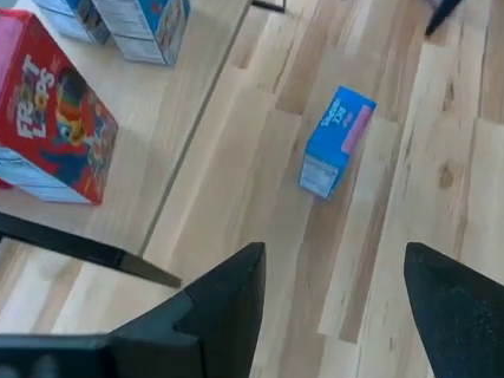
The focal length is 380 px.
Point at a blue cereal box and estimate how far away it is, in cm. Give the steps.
Location: (341, 128)
Opposite edges: (312, 132), (352, 151)
Size in the image = sqrt((352 - 312)^2 + (151 - 132)^2) = 44 px
Actual size: about 4.0 cm
Distance = focal length * actual size / size in the image = 380 * 4.0 / 44 = 34.5 cm
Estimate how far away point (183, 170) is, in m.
0.462
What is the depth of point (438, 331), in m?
0.085
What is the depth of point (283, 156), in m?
0.478
